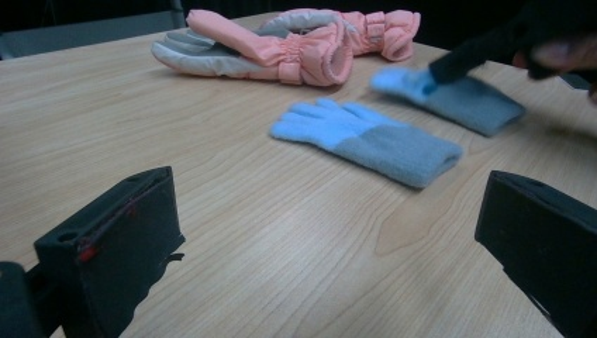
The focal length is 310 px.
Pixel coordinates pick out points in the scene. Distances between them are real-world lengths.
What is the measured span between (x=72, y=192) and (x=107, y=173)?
0.022 meters

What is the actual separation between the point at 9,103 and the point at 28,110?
1.10 inches

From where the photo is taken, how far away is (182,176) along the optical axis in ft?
0.656

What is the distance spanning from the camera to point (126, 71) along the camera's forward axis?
1.135 feet

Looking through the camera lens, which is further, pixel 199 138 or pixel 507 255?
pixel 199 138

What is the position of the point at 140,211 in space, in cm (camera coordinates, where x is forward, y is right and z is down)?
(7.1, -3.7, 1.0)

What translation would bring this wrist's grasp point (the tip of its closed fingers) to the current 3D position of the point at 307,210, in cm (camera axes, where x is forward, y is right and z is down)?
(6.4, -0.4, 1.6)

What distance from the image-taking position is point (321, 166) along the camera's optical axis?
212 mm

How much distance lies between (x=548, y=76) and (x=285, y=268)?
0.247 meters

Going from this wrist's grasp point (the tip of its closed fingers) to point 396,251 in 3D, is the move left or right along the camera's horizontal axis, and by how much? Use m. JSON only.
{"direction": "right", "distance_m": 0.041}

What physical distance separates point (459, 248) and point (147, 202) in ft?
0.496

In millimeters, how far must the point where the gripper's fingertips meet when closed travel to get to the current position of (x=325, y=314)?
56

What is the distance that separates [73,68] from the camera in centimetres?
35.0

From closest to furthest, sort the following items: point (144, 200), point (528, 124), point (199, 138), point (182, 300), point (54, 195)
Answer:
point (144, 200) → point (182, 300) → point (54, 195) → point (199, 138) → point (528, 124)

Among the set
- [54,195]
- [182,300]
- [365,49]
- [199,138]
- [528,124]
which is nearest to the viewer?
[182,300]

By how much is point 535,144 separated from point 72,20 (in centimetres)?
137.3

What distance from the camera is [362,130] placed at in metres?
0.225

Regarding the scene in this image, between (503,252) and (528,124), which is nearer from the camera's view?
(503,252)

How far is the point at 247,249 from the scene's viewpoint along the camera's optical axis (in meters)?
0.155

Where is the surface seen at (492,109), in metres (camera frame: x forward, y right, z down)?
(0.251, 0.160, -0.050)

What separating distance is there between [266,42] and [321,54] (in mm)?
66

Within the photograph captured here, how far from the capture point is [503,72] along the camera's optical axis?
37.1 cm

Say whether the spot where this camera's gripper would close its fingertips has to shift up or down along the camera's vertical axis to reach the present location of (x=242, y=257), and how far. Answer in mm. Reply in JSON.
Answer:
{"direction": "down", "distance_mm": 36}

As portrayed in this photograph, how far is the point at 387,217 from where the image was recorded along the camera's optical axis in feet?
0.575

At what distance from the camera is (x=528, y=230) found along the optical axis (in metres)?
0.072

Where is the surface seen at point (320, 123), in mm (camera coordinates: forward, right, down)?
(236, 17, -36)

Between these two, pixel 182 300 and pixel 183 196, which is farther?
pixel 183 196
